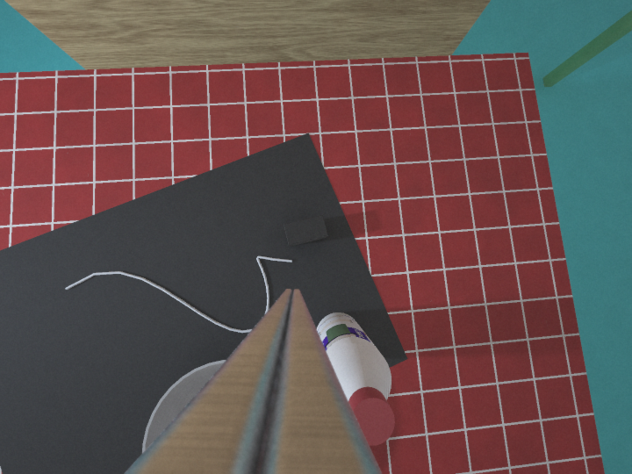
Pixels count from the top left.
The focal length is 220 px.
Prompt: Which is at less depth: pixel (496, 46) or pixel (45, 76)? Tell me briefly.
Response: Pixel (45, 76), by the look of it.

Prompt: How far does the bottle located at (360, 375) lie from the point of view of this shot in m? Tell me briefly.
Response: Around 0.176 metres.

Prompt: Which is nearer to the camera, would you say: pixel (611, 165) or pixel (133, 184)? Tell me briefly.
Response: Pixel (133, 184).

Prompt: Guess how far pixel (247, 6) is from the lens. Give it in m. Tell me briefly.
Response: 0.422 metres, roughly.

Prompt: Which is nearer in depth, pixel (617, 36) or pixel (106, 140)? Tell me briefly.
Response: Pixel (106, 140) is nearer.

